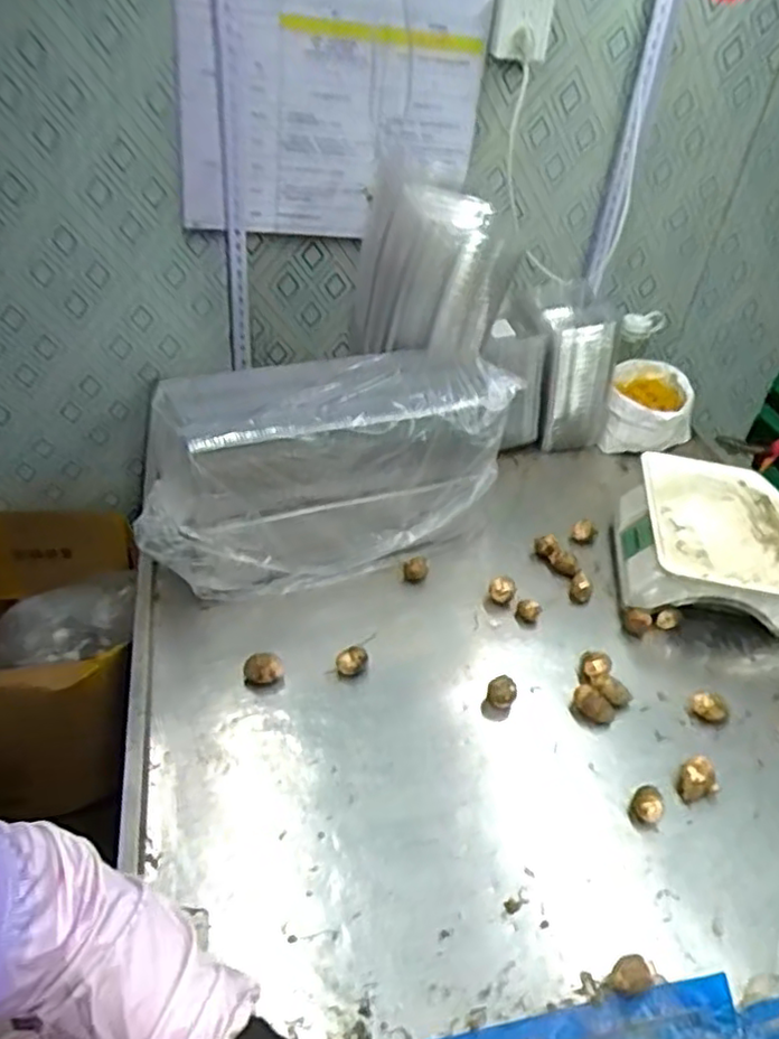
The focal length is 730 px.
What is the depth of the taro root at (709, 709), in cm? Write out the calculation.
Opposite edges: (688, 709), (728, 709)
True span ≈ 5.3 cm
Span in the image = 728 − 688 = 40 px
Distance = focal length × true span / span in the image = 730 × 5.3 / 40 = 96.7 cm
